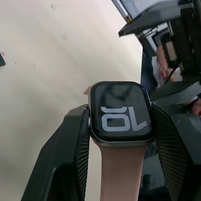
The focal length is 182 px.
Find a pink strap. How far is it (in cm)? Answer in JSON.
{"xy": [119, 169], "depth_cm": 9.0}
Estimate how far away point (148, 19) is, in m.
0.12
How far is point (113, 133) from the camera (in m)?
0.09
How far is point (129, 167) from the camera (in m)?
0.09
